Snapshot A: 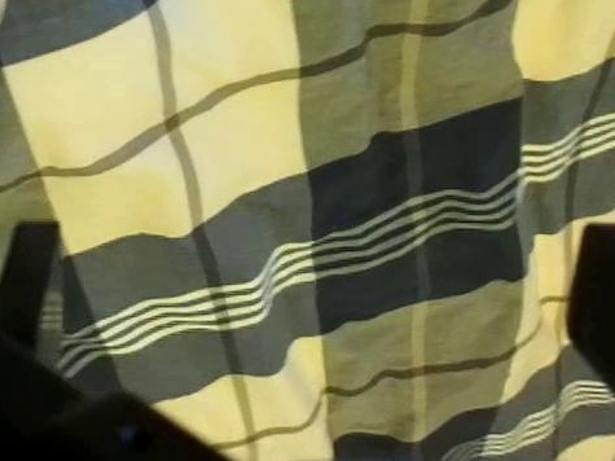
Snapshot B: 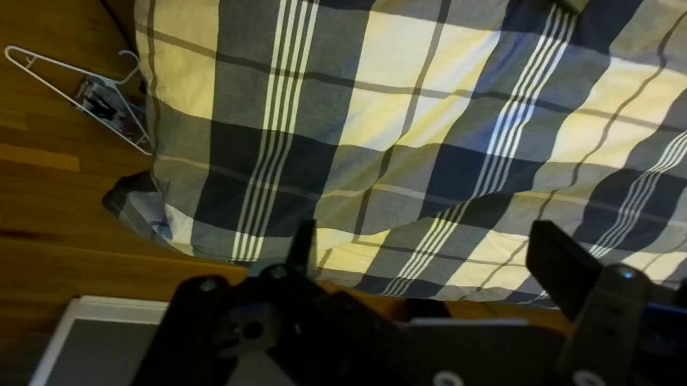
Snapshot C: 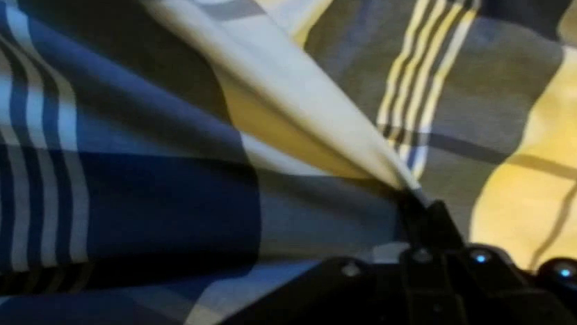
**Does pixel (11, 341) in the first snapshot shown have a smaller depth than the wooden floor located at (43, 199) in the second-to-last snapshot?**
yes

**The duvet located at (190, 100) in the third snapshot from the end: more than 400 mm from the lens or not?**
yes

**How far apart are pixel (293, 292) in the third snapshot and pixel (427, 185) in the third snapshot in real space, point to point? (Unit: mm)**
206 mm

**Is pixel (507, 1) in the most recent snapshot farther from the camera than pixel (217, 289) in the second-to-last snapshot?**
yes

